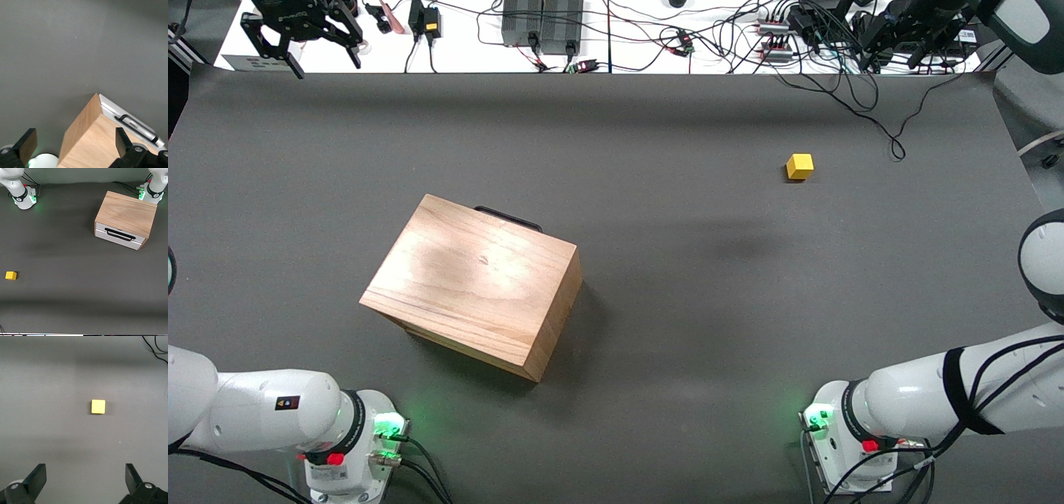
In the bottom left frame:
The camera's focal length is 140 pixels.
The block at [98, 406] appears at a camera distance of 51.1 centimetres.
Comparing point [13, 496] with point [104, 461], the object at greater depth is point [104, 461].
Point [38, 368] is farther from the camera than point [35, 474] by 43.2 centimetres.
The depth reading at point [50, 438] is 59.7 centimetres.
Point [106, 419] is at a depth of 56.4 centimetres.
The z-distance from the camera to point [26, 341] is 55.1 centimetres.
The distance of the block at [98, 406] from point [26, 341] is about 38.9 centimetres.
